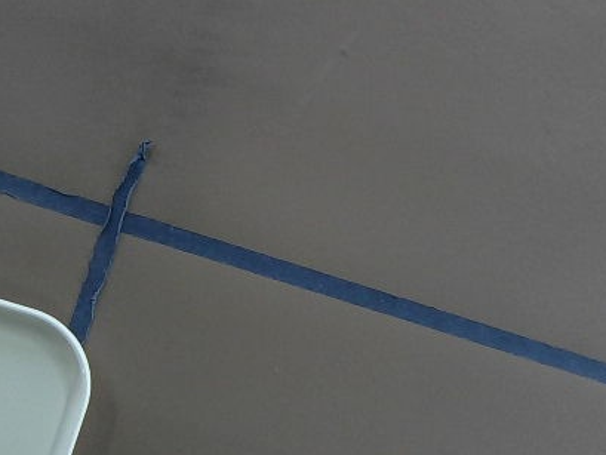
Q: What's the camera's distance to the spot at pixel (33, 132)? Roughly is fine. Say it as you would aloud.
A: thirteen inches
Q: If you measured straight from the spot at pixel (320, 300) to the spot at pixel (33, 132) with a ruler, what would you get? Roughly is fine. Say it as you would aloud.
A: six inches
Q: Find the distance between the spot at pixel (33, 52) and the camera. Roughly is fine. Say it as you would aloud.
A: thirteen inches
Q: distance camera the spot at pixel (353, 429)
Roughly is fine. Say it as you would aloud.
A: thirteen inches
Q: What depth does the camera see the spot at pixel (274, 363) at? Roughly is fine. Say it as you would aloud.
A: thirteen inches
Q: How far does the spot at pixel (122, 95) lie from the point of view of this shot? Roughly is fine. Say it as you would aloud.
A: thirteen inches
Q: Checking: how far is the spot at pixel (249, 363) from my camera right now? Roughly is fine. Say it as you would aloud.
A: thirteen inches
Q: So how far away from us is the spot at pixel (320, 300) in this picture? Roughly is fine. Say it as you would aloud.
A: thirteen inches
